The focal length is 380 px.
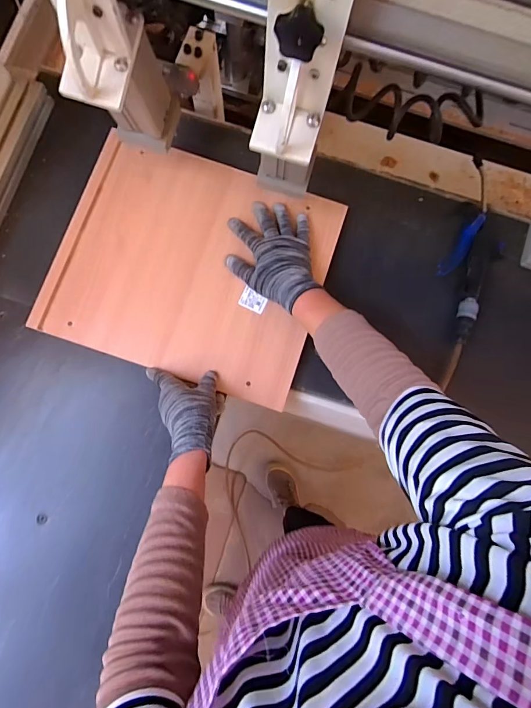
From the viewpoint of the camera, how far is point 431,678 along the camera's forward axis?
20.9 cm

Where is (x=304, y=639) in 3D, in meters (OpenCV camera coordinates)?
(0.029, 0.213, 0.285)

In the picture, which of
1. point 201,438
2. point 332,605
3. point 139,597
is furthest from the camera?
point 201,438

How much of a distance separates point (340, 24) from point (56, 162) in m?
0.520

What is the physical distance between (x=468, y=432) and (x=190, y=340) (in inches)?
15.86

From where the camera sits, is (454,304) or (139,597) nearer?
(139,597)

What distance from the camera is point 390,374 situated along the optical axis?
429 millimetres

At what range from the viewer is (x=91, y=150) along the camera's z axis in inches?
24.75

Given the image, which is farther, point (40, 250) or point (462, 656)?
point (40, 250)

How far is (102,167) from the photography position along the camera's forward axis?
627 mm

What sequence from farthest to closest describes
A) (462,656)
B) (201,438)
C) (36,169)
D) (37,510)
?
(36,169) > (37,510) > (201,438) > (462,656)

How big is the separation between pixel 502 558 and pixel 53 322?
0.623 meters

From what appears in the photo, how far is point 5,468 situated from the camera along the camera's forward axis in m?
0.571

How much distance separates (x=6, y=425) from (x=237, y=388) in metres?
0.355

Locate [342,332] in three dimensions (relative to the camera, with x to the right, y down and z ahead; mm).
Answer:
(99, -28, 490)

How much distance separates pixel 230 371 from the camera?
59.1cm

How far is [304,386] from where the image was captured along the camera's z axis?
63.9cm

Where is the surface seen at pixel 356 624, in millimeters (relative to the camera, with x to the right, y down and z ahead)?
(66, 195, 274)

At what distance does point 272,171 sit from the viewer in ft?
1.757

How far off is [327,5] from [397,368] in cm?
33.0

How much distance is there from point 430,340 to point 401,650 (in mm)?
496

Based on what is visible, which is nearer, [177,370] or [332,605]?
[332,605]

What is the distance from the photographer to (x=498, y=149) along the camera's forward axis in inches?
24.85
